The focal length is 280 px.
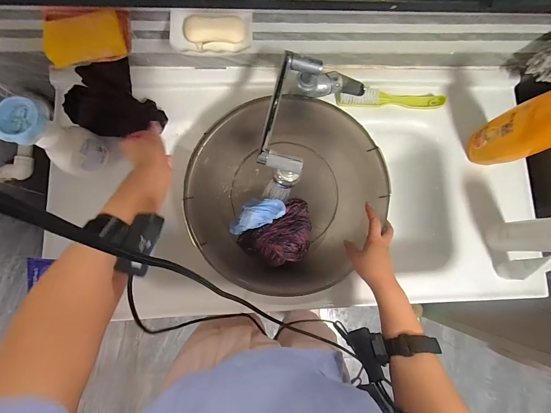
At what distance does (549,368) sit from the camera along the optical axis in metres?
0.662

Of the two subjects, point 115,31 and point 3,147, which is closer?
point 115,31

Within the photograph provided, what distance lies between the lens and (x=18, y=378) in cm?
22.9

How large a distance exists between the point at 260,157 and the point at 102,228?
8.95 inches

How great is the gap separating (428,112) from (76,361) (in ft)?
2.365

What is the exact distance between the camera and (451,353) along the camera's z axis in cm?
126.3

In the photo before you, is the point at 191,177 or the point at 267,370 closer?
the point at 267,370

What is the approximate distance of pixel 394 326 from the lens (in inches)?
16.48

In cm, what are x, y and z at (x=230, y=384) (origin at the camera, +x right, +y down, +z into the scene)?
(-5.1, 19.9, 31.6)

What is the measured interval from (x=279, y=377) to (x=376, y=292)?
0.670 feet

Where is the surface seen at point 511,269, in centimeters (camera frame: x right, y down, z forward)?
(47.5, 12.7, 57.0)

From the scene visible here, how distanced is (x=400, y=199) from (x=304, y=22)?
46.4 cm

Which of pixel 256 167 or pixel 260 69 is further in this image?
pixel 256 167

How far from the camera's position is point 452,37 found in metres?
0.513

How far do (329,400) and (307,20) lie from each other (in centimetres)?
56.4

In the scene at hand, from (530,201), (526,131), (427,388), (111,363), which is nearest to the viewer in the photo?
(427,388)

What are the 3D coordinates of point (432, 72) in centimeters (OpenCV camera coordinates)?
(33.8, -28.7, 60.7)

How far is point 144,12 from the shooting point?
1.507 ft

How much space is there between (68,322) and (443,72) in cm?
77.8

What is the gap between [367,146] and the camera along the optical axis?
0.526 m

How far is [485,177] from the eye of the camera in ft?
1.936

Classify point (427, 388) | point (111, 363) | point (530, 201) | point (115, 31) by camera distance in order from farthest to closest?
point (111, 363)
point (530, 201)
point (115, 31)
point (427, 388)

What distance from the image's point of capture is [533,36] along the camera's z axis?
21.21 inches
